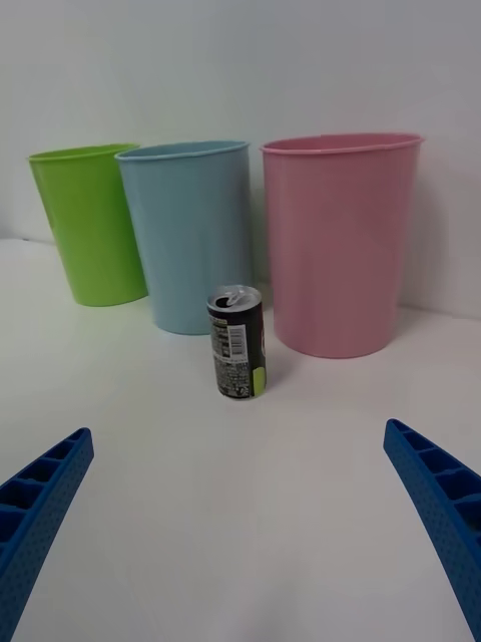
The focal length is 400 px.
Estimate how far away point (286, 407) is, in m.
0.381
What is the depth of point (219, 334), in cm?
36.0
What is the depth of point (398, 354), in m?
0.443
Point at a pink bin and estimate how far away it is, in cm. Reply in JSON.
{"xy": [338, 226], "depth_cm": 37.1}
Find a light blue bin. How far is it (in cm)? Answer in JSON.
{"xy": [190, 219], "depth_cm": 44.2}
